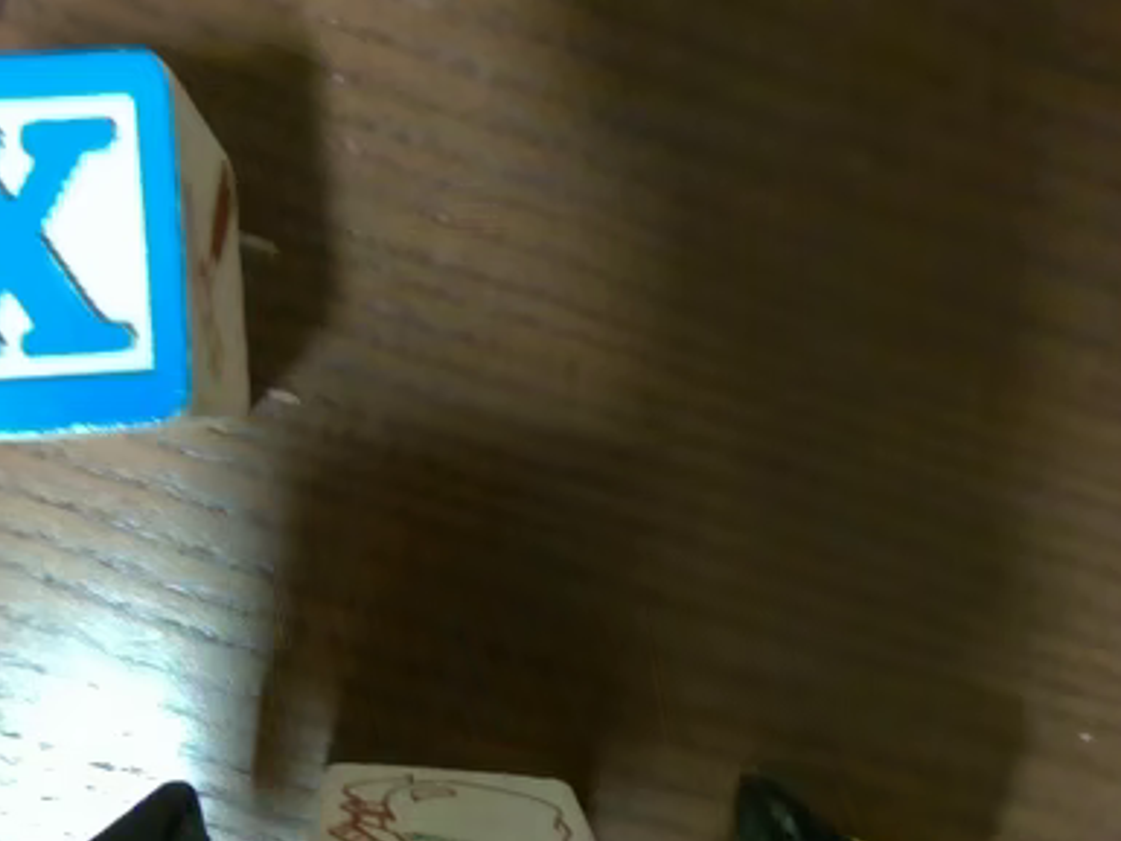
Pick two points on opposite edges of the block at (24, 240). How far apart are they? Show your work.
Real size ≈ 3.0 cm
Endpoints: (14, 57), (36, 435)
Apparent size = √((36 - 14)² + (435 - 57)²) = 379 px
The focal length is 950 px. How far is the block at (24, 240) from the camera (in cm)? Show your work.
Depth = focal length × real size / apparent size = 950 × 3.0 / 379 = 7.5 cm
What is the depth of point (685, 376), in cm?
11.0
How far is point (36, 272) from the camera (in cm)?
7.6
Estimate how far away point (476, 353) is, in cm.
10.9
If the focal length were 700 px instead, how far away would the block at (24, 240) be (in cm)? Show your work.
Depth = focal length × real size / apparent size = 700 × 3.0 / 379 = 5.5 cm
